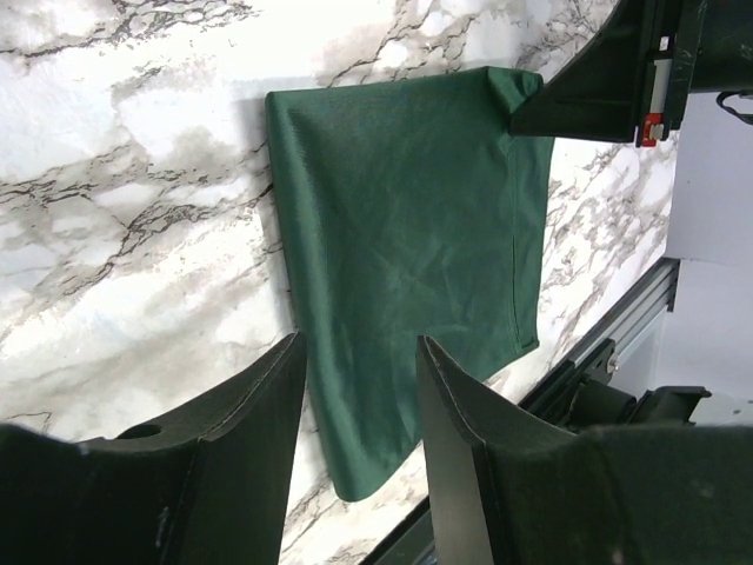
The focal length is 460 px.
Question: Tell the distance of the fingers tips to the cloth at 412,200. In mm, please.
Answer: Around 160 millimeters.

